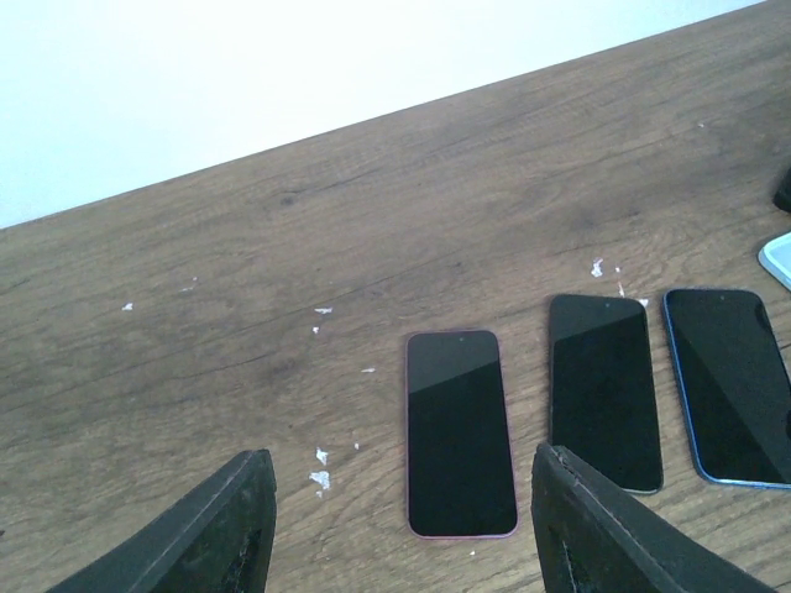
Compute the distance along the gripper's forward axis from the finger tips to the dark phone at (732, 376). Give it in m. Answer: about 0.212 m
Compute the lateral displacement of the dark phone at (732, 376) from the center of the fingertips. Give it in m. Answer: 0.233 m to the right
